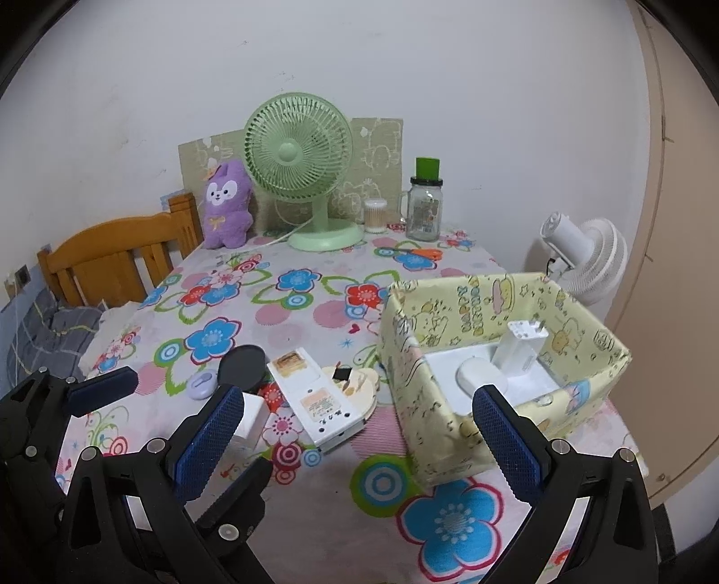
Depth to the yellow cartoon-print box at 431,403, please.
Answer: 145 mm.
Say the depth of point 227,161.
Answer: 578 mm.
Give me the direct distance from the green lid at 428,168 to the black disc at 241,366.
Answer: 504 mm.
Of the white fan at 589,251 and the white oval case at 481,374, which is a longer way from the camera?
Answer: The white fan.
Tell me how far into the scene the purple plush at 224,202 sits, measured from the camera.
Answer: 558 mm.
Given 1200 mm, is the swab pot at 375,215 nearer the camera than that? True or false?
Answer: True.
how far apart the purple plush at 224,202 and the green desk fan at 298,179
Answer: 232 mm.
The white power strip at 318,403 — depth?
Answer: 213 mm.
